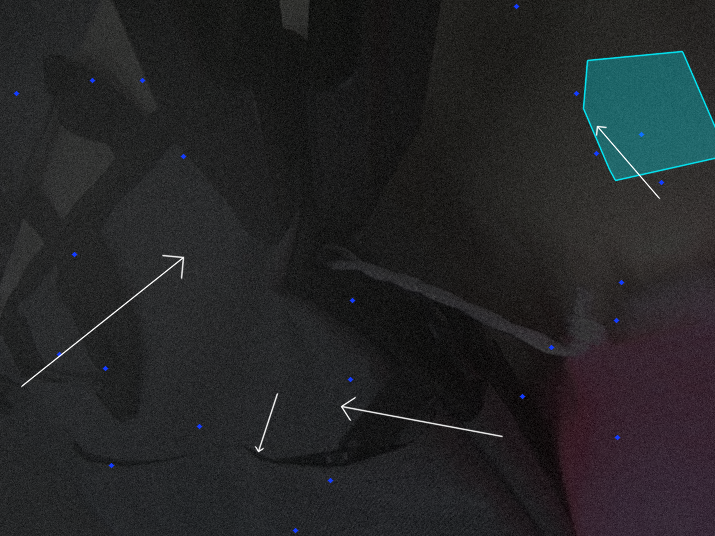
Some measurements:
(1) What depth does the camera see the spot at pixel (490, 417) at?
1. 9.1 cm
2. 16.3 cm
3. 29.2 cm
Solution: 1. 9.1 cm
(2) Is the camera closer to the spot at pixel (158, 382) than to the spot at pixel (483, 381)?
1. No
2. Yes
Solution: 1. No
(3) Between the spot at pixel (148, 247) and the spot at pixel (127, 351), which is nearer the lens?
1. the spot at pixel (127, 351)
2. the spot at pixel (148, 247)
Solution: 2. the spot at pixel (148, 247)
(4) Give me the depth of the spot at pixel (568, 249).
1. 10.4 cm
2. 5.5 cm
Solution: 1. 10.4 cm
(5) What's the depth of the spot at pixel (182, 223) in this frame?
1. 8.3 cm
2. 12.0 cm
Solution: 2. 12.0 cm
